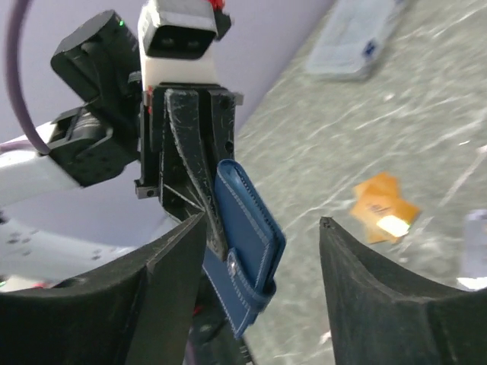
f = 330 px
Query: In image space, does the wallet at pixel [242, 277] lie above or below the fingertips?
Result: Below.
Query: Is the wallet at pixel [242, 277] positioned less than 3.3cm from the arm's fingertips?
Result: Nope.
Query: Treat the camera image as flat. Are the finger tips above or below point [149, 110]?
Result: Below.
